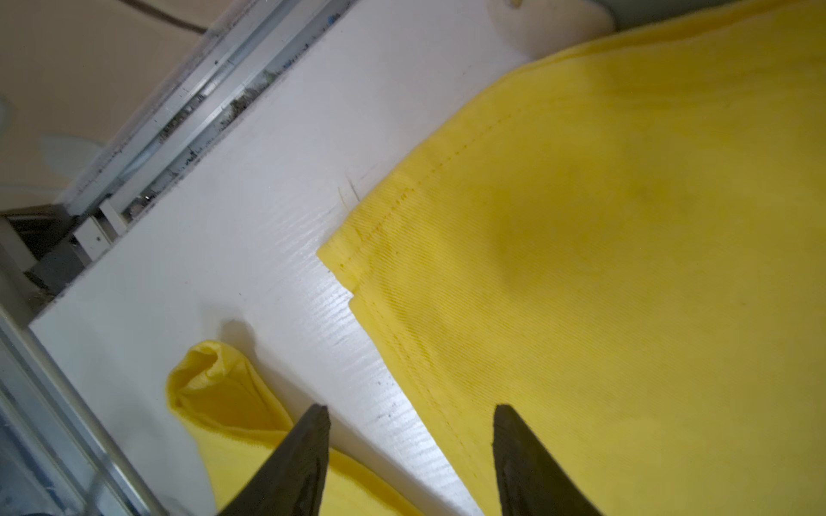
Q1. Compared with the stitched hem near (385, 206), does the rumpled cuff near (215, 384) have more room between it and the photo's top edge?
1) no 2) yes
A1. 2

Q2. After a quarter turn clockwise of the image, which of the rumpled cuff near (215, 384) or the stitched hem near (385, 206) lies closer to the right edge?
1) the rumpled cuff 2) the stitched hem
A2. 2

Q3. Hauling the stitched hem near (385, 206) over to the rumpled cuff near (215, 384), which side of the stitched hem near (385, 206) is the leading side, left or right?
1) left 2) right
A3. 1

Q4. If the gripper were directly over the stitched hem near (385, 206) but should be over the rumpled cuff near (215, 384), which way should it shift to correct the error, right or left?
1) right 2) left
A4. 2

